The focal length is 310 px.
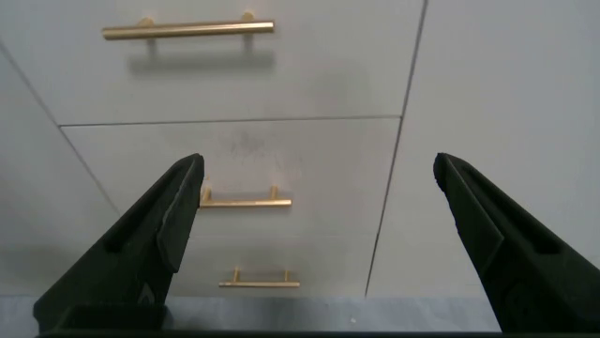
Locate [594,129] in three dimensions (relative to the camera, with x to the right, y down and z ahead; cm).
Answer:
(30.4, -4.2, 31.1)

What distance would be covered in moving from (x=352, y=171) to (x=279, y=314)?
0.486 metres

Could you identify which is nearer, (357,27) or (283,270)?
(357,27)

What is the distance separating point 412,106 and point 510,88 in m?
0.089

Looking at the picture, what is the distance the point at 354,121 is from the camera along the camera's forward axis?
0.312 m

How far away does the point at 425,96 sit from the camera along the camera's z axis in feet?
0.951

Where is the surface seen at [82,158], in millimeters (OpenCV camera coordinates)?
(-258, -14, 361)

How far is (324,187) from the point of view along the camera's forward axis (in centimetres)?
38.2

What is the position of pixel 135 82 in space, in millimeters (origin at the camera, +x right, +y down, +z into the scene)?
(-155, -83, 288)

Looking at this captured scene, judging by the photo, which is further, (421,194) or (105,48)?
(421,194)

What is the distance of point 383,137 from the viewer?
0.326 m

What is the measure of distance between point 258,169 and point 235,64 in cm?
13.1

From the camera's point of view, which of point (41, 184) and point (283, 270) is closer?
point (41, 184)

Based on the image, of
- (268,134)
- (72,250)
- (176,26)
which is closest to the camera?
(176,26)

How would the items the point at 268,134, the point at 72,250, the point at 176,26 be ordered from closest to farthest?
the point at 176,26
the point at 268,134
the point at 72,250

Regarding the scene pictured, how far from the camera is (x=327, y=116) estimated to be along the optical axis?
310 millimetres

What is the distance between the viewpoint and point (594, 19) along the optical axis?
0.237 meters

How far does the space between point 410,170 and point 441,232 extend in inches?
5.76

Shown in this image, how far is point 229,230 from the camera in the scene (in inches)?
17.75

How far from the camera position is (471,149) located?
1.098ft

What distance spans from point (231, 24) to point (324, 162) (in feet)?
0.585

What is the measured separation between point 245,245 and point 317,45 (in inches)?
12.98

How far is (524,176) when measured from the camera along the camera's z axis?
36.1 cm
